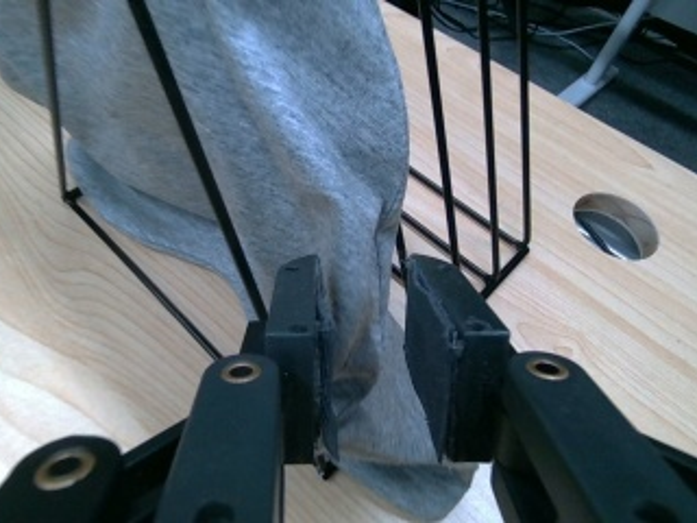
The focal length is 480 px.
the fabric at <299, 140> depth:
11.6 cm
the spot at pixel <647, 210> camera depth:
29.7 cm
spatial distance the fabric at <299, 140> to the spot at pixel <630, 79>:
178.9 cm
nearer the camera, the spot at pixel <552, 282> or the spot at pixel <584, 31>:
the spot at pixel <552, 282>
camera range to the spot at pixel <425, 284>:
9.4 cm
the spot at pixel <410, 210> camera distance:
27.2 cm
